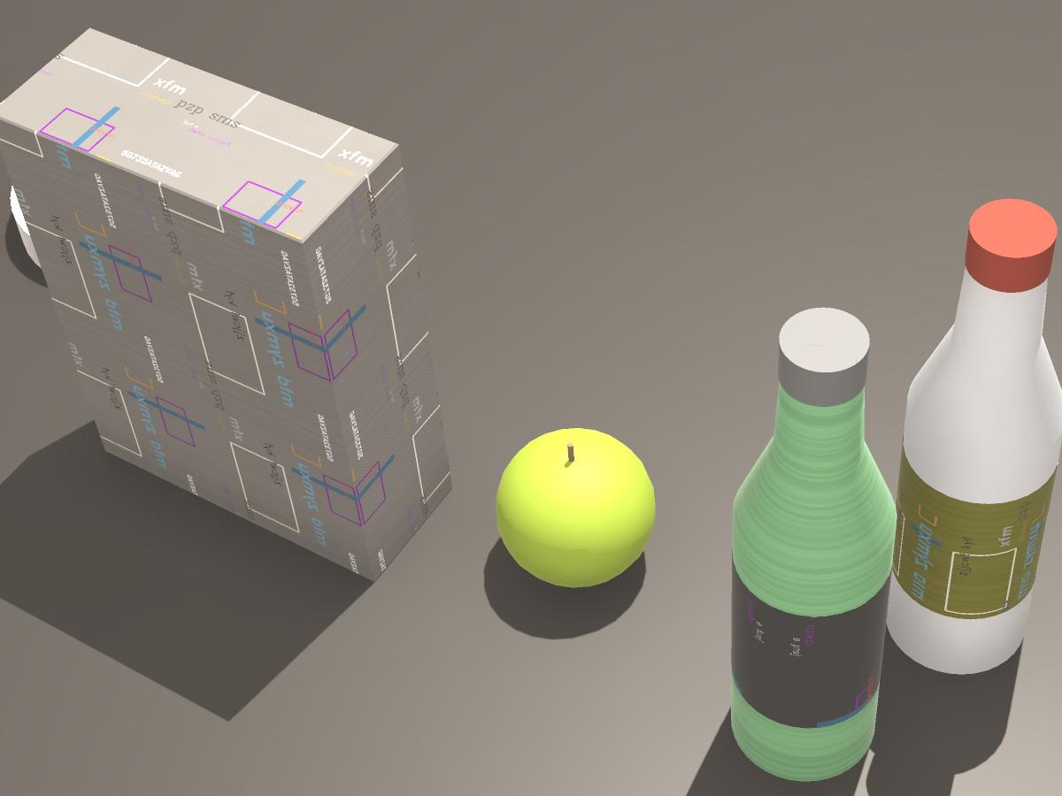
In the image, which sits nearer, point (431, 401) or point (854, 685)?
point (854, 685)

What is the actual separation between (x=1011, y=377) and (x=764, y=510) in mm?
104

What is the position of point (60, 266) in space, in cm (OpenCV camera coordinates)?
(-20.3, -5.7, 86.5)

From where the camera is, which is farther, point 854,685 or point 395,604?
point 395,604

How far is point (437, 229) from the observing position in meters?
1.057

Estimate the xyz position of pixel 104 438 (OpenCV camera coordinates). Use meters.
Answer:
(-0.204, 0.019, 0.958)

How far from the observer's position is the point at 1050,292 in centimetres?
99.6

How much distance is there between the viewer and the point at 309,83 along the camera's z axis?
114.7 cm

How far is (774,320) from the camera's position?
39.20 inches

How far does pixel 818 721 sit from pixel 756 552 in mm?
99

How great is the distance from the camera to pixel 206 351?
844mm

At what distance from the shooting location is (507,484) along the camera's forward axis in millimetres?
868

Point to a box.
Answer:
[235,294]

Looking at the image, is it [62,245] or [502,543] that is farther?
[502,543]

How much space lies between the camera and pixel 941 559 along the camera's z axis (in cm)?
79.7

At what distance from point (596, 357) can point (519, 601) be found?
5.96 inches

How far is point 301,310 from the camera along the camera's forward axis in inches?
30.71

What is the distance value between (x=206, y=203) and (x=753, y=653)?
27.2cm
